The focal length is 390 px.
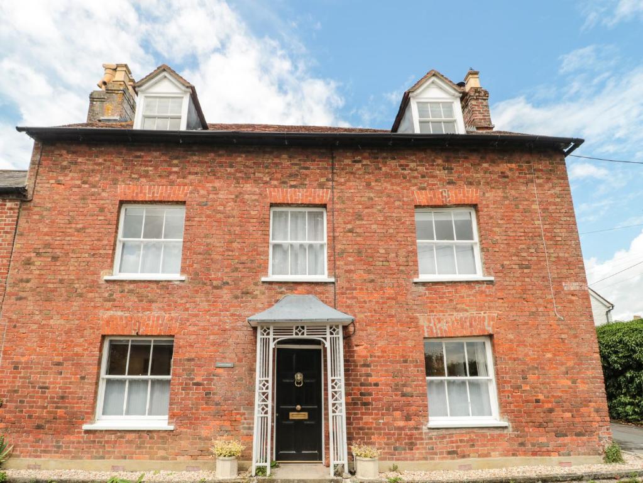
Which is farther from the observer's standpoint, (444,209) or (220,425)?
(444,209)

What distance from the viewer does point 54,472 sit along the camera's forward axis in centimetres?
668

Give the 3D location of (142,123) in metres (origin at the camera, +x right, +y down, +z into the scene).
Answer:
(-4.17, -2.75, 9.12)

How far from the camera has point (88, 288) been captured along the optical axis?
7680 millimetres

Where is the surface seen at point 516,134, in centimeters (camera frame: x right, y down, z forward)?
(474, -260, 948)

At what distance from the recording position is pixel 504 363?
298 inches

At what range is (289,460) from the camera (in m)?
7.27

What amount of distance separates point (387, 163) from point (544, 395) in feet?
18.3

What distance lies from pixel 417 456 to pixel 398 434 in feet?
1.57

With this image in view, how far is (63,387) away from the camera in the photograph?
23.6ft

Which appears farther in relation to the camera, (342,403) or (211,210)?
(211,210)

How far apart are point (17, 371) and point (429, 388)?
25.5ft

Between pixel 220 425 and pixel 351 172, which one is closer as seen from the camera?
pixel 220 425

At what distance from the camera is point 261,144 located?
28.4 feet

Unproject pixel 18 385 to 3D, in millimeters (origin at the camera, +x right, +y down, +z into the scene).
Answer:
(-5580, 2657, 7195)

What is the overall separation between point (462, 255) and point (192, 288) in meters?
5.64

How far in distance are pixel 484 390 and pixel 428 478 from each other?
2.05 meters

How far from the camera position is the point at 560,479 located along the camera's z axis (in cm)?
647

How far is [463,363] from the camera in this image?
775cm

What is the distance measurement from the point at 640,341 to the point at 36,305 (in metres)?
15.8

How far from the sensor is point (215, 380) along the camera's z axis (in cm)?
734
